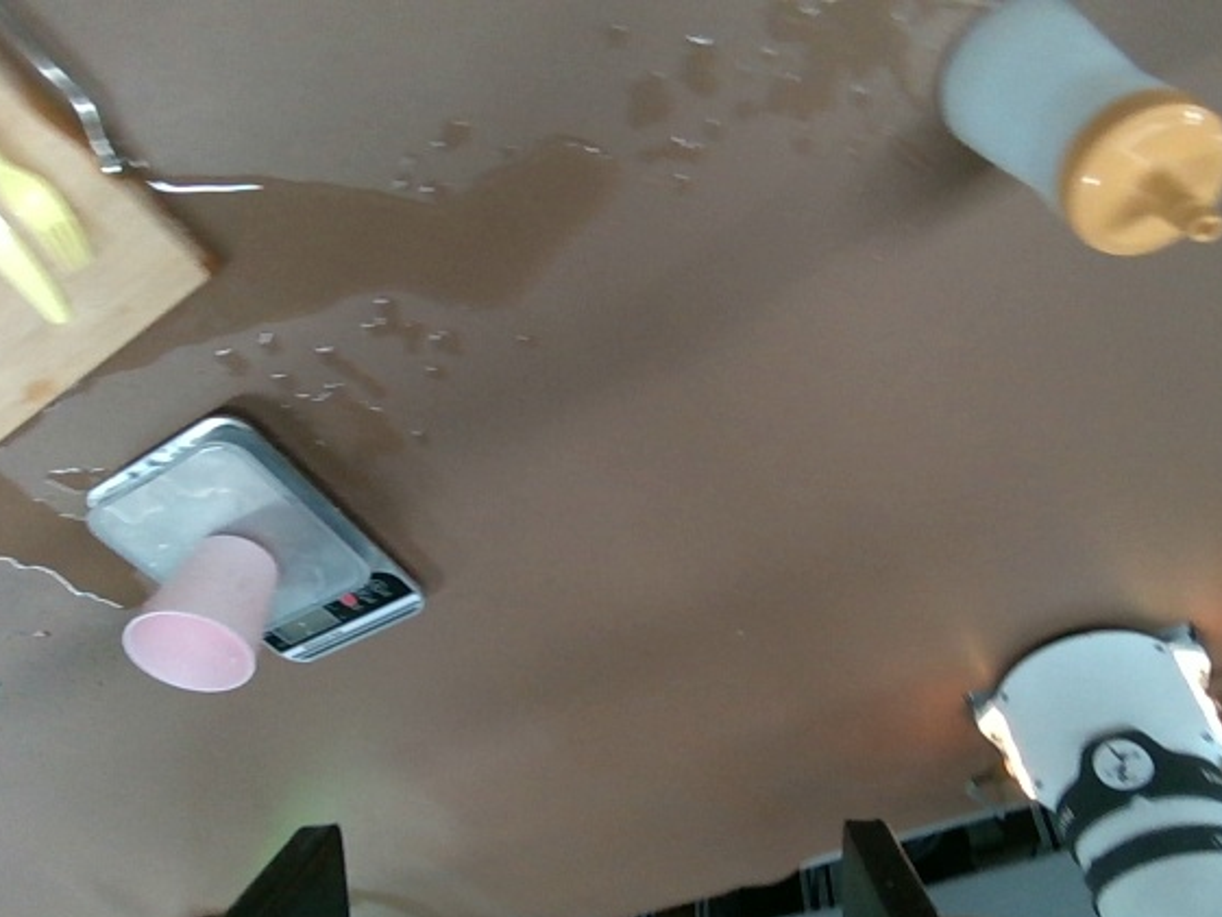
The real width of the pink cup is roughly 10.1 centimeters.
